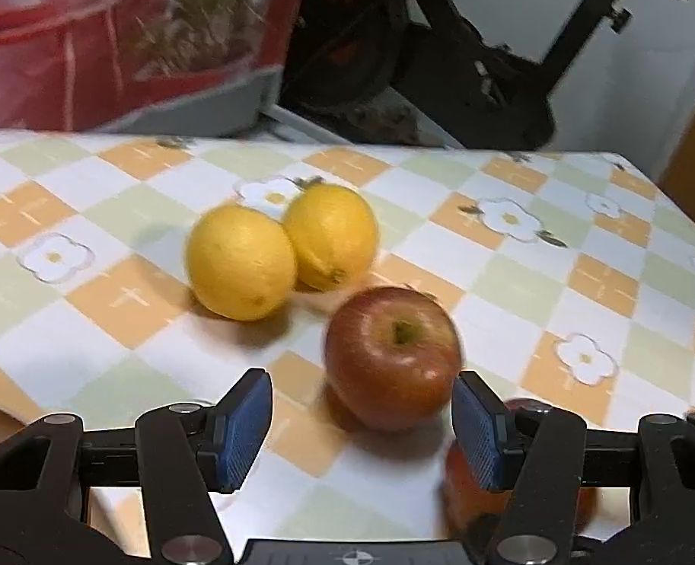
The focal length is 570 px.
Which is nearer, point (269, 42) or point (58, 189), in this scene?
point (58, 189)

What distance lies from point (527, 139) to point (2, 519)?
128.3cm

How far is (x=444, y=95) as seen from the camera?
1.271 meters

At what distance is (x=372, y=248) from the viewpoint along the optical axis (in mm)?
311

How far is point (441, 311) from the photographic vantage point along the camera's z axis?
0.821 feet

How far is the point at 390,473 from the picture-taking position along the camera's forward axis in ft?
0.814

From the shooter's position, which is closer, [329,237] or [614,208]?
[329,237]

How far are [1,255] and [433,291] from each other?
26.3 centimetres

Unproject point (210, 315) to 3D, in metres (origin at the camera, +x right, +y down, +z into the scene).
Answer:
(-0.072, 0.018, 0.296)

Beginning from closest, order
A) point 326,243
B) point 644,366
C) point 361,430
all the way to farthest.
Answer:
point 361,430
point 326,243
point 644,366

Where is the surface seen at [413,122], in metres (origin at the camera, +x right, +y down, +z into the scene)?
(0.174, -0.422, 1.461)

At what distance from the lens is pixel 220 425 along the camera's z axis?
109mm

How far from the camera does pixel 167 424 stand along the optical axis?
100 millimetres

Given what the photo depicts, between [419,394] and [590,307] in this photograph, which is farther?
[590,307]

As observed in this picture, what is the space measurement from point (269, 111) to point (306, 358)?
47.56 inches

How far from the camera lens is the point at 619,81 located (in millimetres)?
1268

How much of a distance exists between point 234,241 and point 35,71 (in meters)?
0.710

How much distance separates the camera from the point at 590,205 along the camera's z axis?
0.482 metres

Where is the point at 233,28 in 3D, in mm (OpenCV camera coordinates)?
(-242, -527, 1093)

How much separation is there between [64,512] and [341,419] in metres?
0.203

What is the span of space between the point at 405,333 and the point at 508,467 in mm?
136

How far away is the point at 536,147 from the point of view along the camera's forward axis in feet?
4.093

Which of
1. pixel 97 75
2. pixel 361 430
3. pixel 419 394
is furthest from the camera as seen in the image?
pixel 97 75
